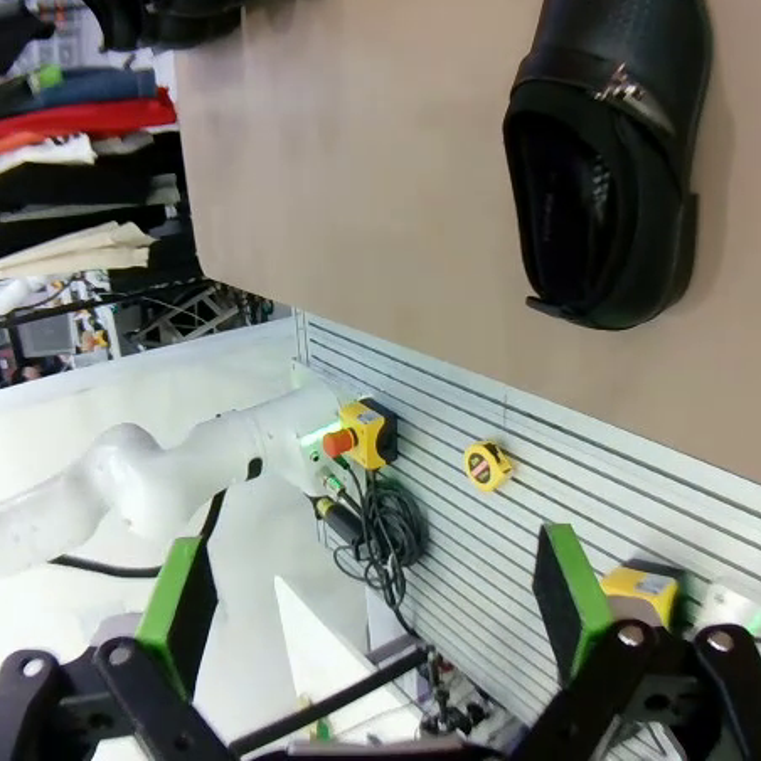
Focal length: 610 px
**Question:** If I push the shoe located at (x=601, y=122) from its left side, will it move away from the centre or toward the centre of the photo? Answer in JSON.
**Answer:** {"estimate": "away from the centre"}

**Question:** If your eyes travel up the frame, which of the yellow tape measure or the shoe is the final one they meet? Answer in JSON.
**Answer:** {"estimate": "the shoe"}

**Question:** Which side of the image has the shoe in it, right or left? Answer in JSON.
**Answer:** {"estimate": "right"}

